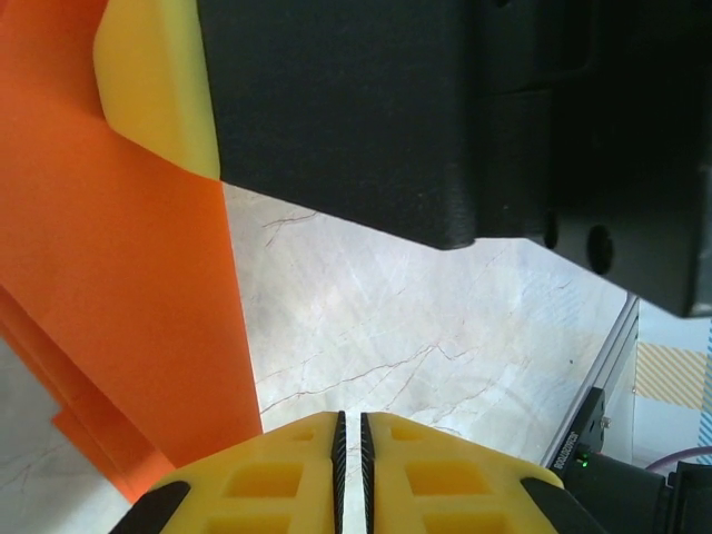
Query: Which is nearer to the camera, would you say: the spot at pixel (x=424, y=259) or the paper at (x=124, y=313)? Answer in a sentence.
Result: Comparing how far the spot at pixel (x=424, y=259) and the paper at (x=124, y=313) are from the camera, the nearer is the paper at (x=124, y=313).
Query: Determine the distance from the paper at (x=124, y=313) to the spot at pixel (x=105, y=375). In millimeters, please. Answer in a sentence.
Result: Measured in 3D, the distance from the paper at (x=124, y=313) to the spot at pixel (x=105, y=375) is 13 millimeters.
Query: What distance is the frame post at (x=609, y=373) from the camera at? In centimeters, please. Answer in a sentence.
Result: The depth of the frame post at (x=609, y=373) is 46.5 centimeters.
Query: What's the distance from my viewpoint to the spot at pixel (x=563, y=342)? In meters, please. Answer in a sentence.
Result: Measured from the camera, the spot at pixel (x=563, y=342) is 0.328 meters away.
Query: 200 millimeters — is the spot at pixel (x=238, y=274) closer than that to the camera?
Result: Yes.
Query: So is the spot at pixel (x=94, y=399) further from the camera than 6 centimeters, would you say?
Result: Yes.
